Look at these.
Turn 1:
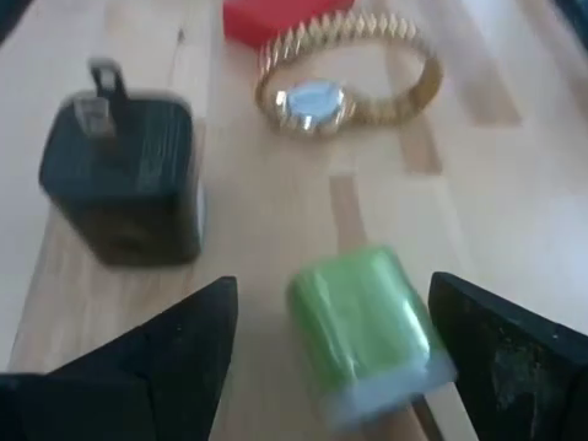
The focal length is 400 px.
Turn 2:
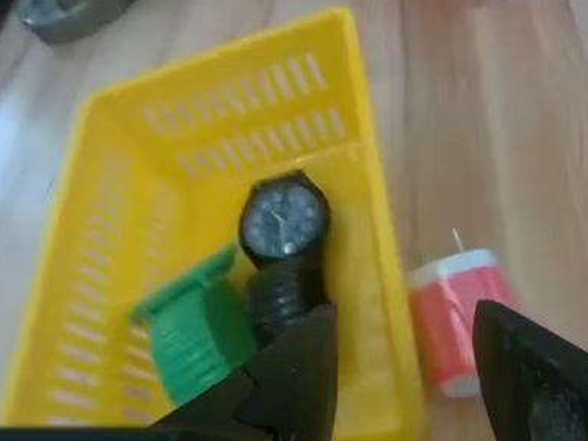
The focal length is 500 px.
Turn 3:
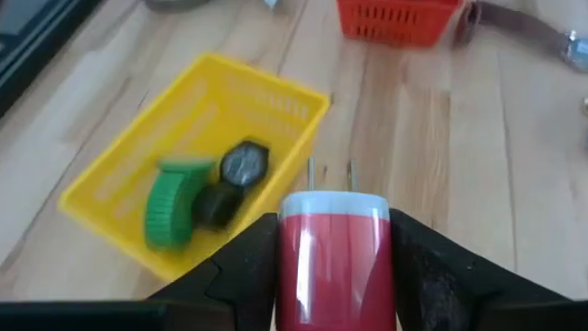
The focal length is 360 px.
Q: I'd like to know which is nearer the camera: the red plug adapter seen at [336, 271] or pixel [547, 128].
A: the red plug adapter seen at [336, 271]
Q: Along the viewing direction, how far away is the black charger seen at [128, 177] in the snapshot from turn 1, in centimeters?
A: approximately 8.7 centimetres
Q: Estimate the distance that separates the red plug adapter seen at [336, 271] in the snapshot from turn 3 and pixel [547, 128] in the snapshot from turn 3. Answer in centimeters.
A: approximately 29.3 centimetres
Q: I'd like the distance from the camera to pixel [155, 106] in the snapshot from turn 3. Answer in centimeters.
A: approximately 25.6 centimetres
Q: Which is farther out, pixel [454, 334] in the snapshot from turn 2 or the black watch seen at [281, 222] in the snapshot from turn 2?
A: the black watch seen at [281, 222] in the snapshot from turn 2
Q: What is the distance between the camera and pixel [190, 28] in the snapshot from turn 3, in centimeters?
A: approximately 39.3 centimetres
